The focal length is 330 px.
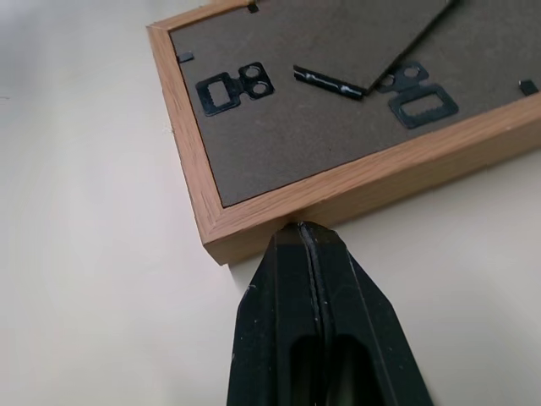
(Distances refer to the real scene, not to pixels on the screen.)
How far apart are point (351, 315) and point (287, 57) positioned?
0.331 feet

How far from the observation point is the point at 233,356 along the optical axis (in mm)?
59

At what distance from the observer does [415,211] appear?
0.112 m

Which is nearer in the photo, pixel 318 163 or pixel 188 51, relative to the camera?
pixel 318 163

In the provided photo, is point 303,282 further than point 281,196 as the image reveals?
No

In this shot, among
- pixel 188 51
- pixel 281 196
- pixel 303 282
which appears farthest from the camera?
pixel 188 51

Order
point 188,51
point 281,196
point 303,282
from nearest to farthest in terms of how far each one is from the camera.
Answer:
1. point 303,282
2. point 281,196
3. point 188,51

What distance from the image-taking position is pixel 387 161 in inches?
3.81

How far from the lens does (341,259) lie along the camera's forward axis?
7.1cm

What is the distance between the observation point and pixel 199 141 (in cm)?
11.0

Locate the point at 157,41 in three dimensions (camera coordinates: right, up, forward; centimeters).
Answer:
(-4.7, 7.0, 14.3)

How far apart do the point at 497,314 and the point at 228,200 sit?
0.084 meters

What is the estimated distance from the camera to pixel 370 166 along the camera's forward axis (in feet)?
0.317

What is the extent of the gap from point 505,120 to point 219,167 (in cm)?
8.8

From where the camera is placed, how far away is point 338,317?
0.192 feet

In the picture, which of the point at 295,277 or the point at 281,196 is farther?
the point at 281,196

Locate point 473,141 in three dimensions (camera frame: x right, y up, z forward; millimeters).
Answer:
(61, 18, 97)

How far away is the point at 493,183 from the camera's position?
11.3cm

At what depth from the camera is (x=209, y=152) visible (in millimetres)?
107

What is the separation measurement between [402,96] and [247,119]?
0.052 meters

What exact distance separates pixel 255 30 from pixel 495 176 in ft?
0.353

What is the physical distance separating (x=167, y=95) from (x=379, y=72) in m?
0.076

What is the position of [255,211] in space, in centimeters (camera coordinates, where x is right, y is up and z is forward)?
(-0.3, -0.3, 9.4)
